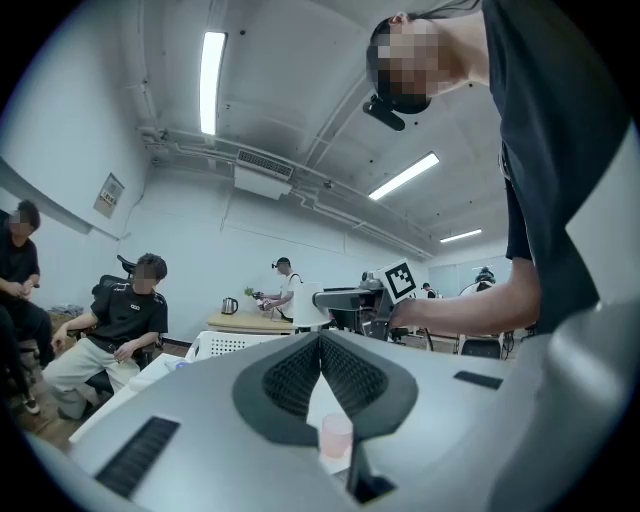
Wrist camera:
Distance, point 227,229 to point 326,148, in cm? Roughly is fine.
about 227 cm
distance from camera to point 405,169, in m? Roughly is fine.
about 1.78 m
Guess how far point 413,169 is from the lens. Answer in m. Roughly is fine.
about 1.72 m
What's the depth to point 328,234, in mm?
about 3492 mm
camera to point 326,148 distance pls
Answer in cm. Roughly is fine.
about 223 cm
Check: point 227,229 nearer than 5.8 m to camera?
yes
